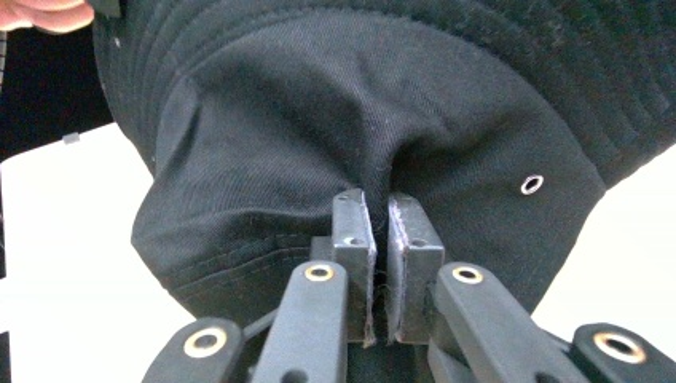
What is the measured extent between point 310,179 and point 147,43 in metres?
0.119

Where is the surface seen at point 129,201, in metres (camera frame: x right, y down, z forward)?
(-0.201, 0.010, 0.334)

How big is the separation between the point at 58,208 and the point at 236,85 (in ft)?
1.097

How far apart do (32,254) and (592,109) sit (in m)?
0.396

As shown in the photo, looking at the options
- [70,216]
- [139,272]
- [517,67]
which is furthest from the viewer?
[70,216]

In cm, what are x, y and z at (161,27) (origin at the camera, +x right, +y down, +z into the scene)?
(-7.7, -7.2, 15.1)

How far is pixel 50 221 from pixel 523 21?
0.403 meters

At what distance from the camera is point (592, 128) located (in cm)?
16.0

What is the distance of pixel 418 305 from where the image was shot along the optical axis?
0.258ft

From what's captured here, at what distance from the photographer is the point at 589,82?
0.468 feet

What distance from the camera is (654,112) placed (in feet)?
0.539

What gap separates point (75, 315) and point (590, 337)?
0.270 m

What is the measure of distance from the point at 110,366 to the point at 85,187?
264 millimetres

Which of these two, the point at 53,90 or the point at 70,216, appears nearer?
the point at 70,216

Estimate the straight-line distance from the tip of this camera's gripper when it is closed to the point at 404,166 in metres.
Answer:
0.019

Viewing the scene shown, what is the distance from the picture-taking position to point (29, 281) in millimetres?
254

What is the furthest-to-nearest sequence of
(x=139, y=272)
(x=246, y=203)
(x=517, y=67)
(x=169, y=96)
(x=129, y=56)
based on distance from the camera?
1. (x=139, y=272)
2. (x=129, y=56)
3. (x=169, y=96)
4. (x=517, y=67)
5. (x=246, y=203)

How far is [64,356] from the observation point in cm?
19.4

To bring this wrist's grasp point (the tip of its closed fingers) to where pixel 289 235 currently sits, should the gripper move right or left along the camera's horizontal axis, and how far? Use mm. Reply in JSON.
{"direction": "left", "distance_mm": 23}

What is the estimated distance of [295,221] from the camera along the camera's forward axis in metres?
0.102

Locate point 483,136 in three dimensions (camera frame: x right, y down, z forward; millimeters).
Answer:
(50, -19, 119)

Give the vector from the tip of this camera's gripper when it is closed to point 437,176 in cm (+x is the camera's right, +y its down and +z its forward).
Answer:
(2.6, -1.2, 0.8)

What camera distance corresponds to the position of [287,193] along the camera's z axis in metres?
0.106

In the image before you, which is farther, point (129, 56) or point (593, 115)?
point (129, 56)

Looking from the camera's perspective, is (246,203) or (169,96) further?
(169,96)

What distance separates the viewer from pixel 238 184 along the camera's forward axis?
0.109 meters

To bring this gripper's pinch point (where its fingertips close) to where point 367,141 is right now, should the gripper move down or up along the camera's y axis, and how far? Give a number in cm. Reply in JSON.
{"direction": "up", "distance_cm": 2.1}
